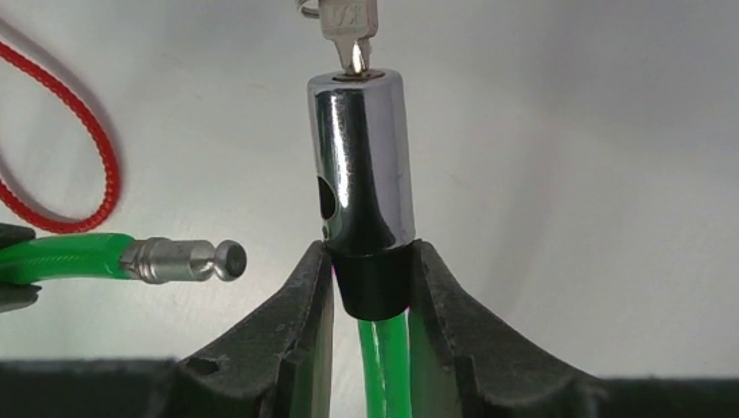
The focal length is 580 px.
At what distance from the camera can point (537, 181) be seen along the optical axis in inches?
8.58

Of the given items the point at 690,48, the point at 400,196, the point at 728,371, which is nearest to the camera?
the point at 400,196

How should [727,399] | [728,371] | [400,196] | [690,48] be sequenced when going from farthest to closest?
[728,371] > [690,48] > [400,196] > [727,399]

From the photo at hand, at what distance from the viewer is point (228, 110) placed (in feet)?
0.765

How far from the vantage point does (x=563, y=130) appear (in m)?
0.212

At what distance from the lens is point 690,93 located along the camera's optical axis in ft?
0.659

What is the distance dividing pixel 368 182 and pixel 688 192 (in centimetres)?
14.3

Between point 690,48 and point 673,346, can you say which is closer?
point 690,48

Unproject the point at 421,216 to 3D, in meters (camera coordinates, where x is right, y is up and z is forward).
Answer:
(0.021, -0.003, 0.229)

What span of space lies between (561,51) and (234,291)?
0.539ft

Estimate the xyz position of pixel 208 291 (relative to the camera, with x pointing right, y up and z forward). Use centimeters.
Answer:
(-7.0, -3.6, 25.5)

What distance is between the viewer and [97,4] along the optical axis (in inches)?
9.15

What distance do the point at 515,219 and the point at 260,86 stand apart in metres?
0.113

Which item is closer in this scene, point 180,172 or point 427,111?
point 427,111

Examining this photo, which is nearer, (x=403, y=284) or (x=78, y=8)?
(x=403, y=284)

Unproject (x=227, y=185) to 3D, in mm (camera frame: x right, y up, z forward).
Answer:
(-59, 10, 241)

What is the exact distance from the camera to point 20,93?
0.248 m

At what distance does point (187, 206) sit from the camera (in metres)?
0.247

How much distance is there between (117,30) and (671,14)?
0.211m

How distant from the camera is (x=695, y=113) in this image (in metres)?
0.202

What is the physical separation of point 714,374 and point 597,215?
0.259 ft

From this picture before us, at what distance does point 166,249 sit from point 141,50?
128mm

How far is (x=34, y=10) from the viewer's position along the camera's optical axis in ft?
0.780
